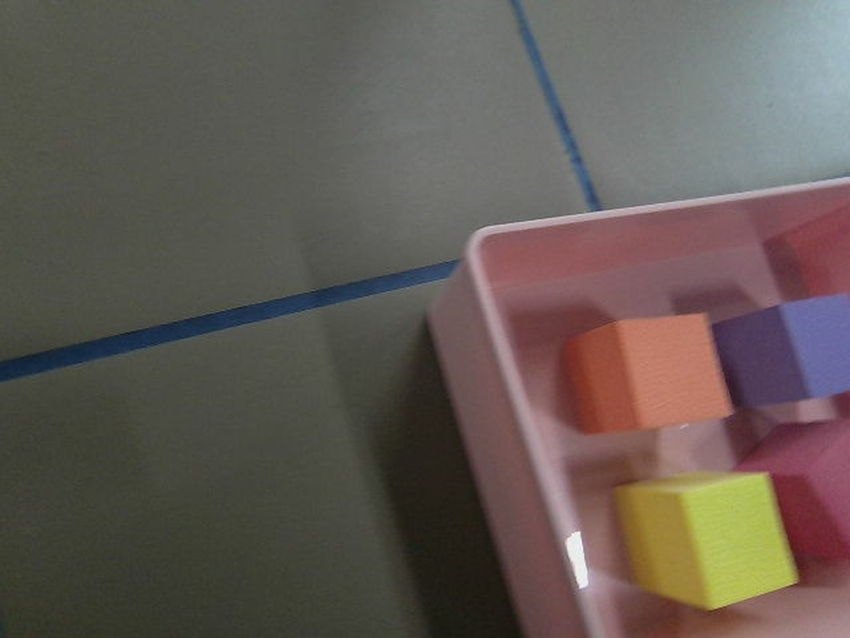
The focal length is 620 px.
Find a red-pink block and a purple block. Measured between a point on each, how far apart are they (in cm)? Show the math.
Red-pink block: pixel (804, 457), depth ≈ 37.0 cm
Purple block: pixel (784, 352), depth ≈ 38.2 cm
Gap across the image ≈ 6.3 cm
Depth gap = 38.2 − 37.0 = 1.2 cm
Straight-line distance = √(gap across the image² + depth gap²) = √(6.3² + 1.2²) = 6.4 cm
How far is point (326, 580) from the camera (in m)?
0.324
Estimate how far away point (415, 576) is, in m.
0.336
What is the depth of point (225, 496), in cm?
32.0
